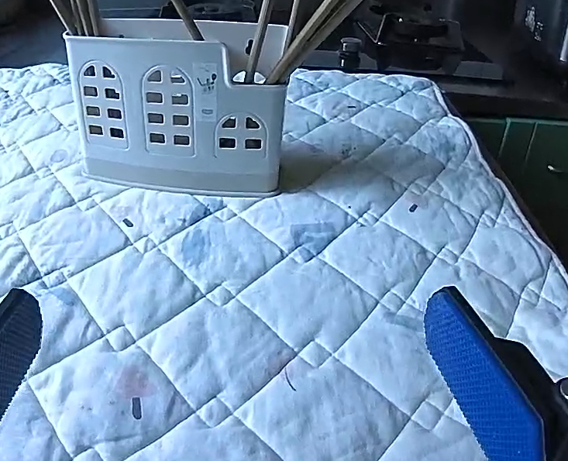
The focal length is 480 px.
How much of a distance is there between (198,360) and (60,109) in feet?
1.37

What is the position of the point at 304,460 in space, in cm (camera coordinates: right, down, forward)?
(1.4, 12.5, 23.8)

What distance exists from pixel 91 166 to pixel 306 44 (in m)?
0.23

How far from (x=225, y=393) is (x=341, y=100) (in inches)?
17.30

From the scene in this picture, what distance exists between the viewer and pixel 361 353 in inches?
11.77

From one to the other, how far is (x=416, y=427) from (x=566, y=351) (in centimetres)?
12.7

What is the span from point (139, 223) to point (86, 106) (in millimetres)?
116

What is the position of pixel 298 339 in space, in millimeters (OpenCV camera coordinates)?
(10, 71, 307)

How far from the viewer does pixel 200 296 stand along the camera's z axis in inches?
12.95

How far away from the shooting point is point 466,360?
0.316 ft

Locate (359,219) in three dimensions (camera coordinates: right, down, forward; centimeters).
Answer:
(6.6, -0.9, 41.6)

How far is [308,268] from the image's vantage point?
1.183 feet

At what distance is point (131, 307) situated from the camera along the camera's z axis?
0.31 meters

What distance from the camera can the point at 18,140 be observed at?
479mm

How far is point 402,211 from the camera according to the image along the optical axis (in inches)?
16.72

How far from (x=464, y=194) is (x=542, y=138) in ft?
1.57

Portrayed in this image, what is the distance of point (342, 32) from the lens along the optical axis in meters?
0.97

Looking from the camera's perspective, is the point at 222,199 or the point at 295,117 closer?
the point at 222,199

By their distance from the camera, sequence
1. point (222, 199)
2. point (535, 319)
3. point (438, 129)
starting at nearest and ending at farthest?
point (535, 319) < point (222, 199) < point (438, 129)

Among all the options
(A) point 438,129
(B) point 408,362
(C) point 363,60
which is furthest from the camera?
(C) point 363,60

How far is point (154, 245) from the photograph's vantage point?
367 millimetres

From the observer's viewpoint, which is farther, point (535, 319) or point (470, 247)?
point (470, 247)

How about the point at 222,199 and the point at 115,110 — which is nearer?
the point at 115,110
